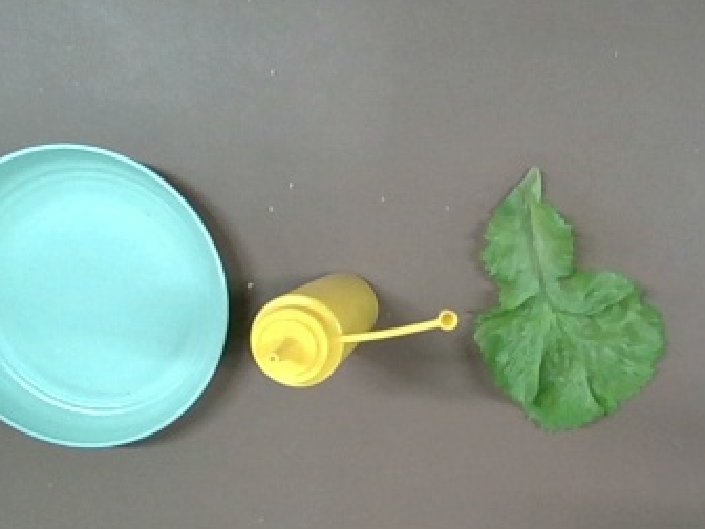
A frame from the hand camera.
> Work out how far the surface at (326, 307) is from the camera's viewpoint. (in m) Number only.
0.417
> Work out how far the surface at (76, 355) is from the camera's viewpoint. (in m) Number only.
0.578
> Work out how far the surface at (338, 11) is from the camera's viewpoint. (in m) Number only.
0.536
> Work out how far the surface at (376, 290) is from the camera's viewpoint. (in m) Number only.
0.548
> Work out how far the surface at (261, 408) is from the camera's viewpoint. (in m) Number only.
0.568
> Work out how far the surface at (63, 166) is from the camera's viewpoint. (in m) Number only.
0.561
